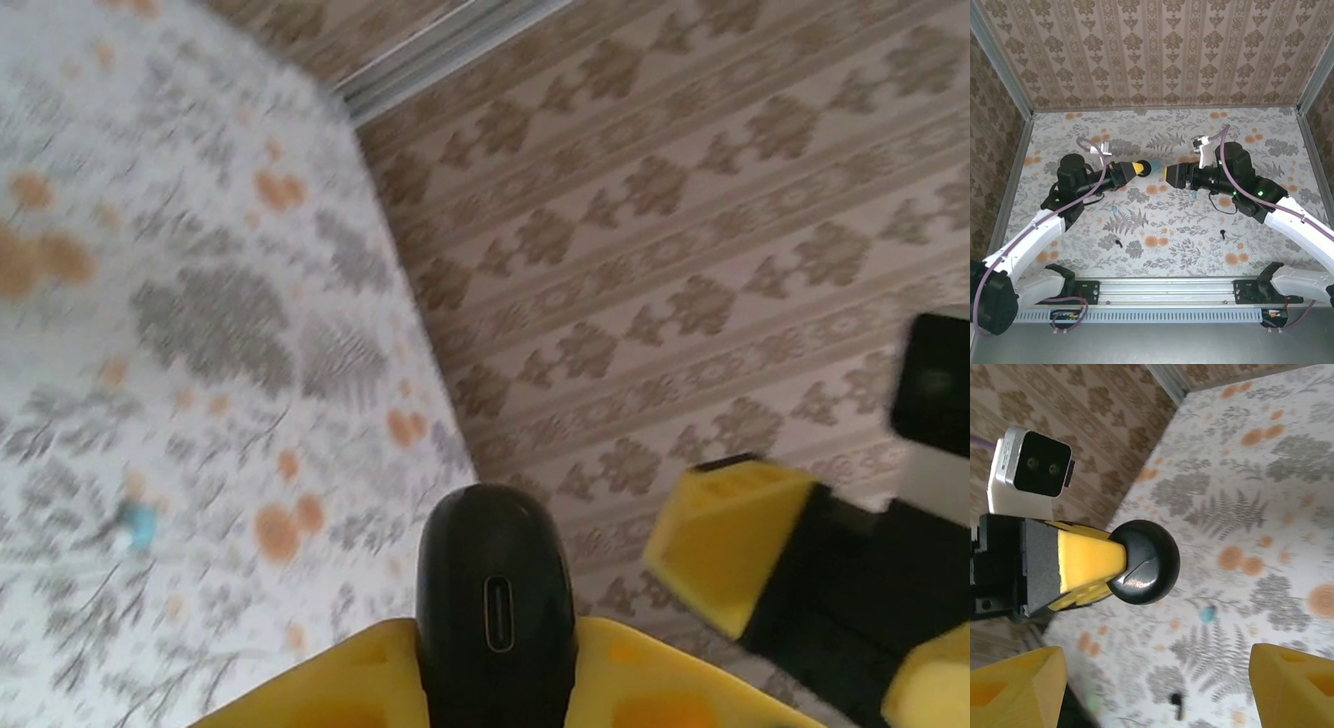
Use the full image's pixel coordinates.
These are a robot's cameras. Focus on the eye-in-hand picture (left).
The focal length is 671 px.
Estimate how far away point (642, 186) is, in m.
0.74
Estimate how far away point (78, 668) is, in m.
0.29
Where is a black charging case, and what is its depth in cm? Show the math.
Location: (498, 593)
Opposite edges: (419, 657), (575, 652)
Span in the image = √((575 − 419)² + (657 − 652)²) = 156 px
Physical span ≈ 1.8 cm
Depth = focal length × physical span ÷ span in the image = 671 × 1.8 ÷ 156 = 7.7 cm
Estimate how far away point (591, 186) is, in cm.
75.6
